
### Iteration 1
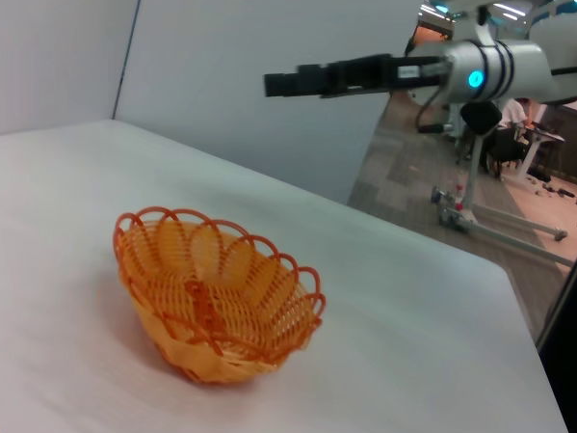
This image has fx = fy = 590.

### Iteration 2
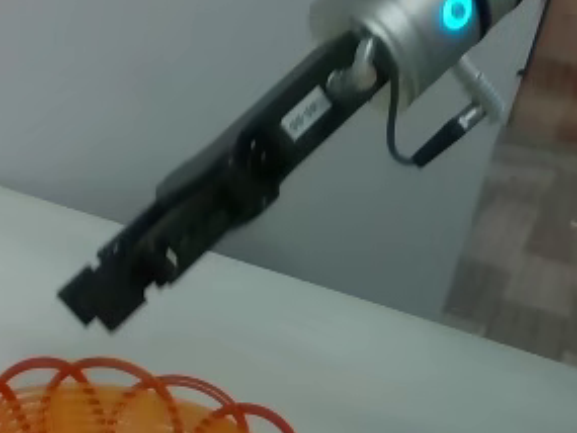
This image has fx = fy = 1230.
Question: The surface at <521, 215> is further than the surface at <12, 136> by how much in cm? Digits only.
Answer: 409.1

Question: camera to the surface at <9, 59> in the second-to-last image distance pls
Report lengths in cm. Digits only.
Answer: 58.4

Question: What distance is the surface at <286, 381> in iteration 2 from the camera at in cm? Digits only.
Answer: 61.7

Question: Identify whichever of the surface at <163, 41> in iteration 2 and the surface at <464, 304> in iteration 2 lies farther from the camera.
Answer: surface at <464, 304> in iteration 2

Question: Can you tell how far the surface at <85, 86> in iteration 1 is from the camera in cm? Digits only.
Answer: 73.3

